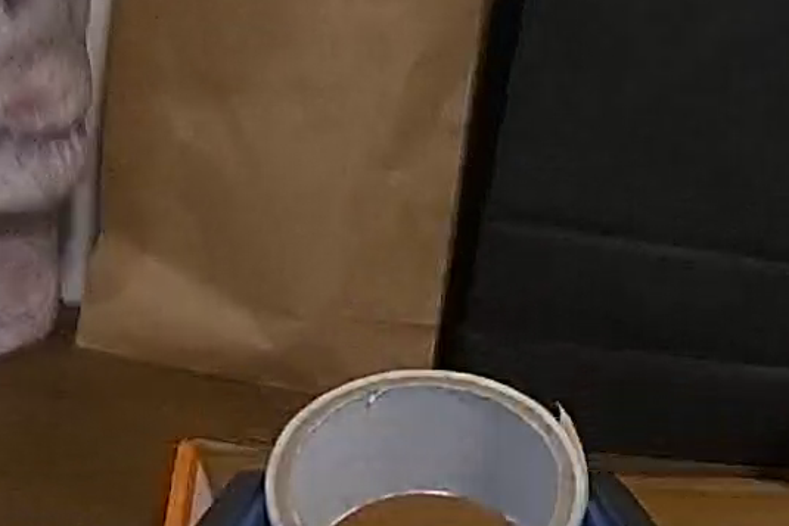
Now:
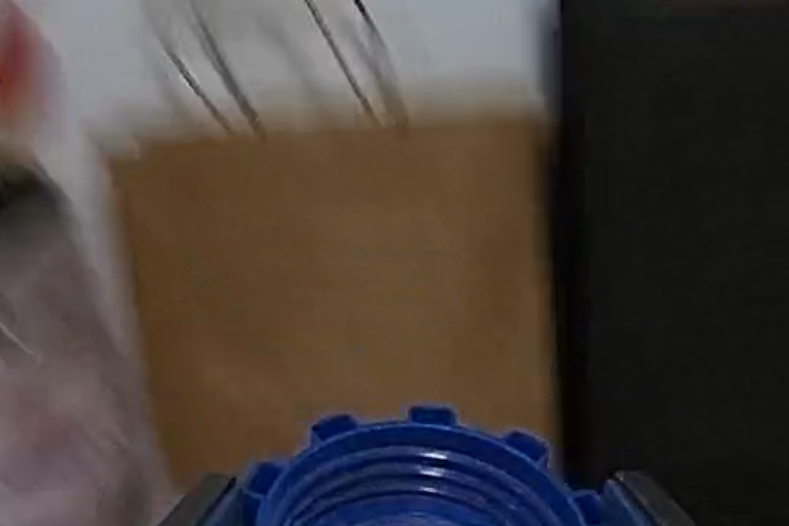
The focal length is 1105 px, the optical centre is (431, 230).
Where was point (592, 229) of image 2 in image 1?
[527, 26]
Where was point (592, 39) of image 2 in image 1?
out of view
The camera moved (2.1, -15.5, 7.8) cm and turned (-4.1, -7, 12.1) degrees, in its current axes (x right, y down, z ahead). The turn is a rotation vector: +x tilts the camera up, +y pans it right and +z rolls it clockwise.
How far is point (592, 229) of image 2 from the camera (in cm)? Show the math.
Match in image 1: (527, 26)
Lens distortion: small
Without the rotation = (527, 26) rotated by (4.1, 7, -12.1) degrees = (612, -91)
Parallax in y = -91 - 229 = -320 px
Pixels from centre = -91 - 230 = -321 px
Depth = (focal length * move down - pixels from centre * move ahead) / parallax = (1105 * (-15.5) - (-321) * 7.8) / (-320) = (-17127.5 - (-2503.8)) / (-320) = -14623.7 / (-320) = 45.7 cm
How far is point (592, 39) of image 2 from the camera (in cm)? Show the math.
Match in image 1: out of view, so can't triangulate
Estimated depth ~ 42.2 cm
